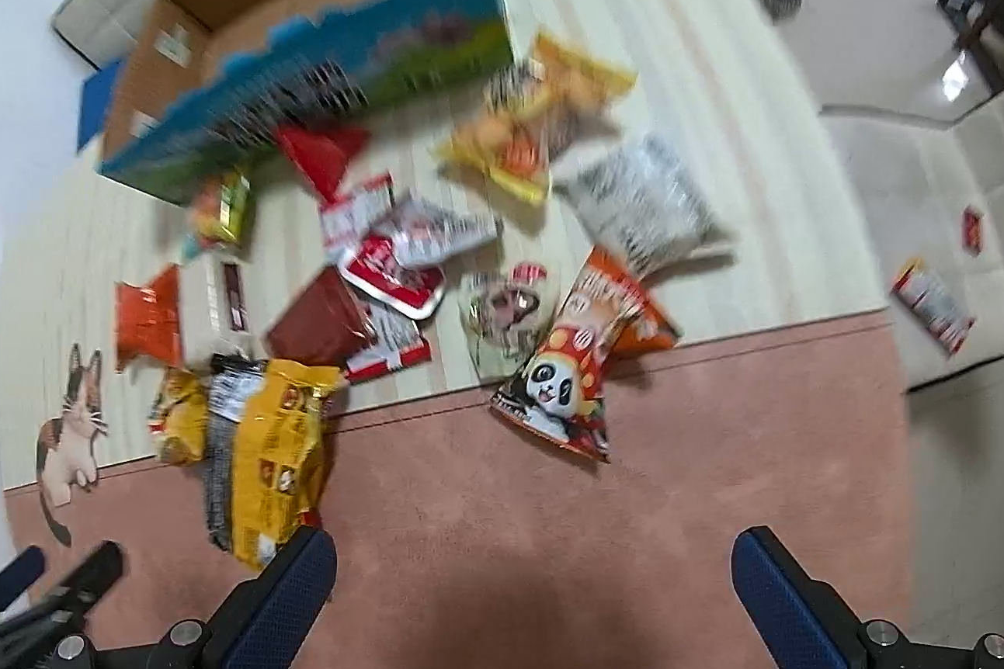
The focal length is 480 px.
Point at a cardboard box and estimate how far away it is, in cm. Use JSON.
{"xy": [370, 34], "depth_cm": 21.3}
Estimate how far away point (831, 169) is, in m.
0.258
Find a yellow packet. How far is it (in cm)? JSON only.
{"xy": [279, 473], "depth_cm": 29.2}
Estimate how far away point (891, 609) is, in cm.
25.0
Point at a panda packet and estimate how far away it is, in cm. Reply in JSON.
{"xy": [551, 399], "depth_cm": 26.9}
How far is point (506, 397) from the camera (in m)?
0.282
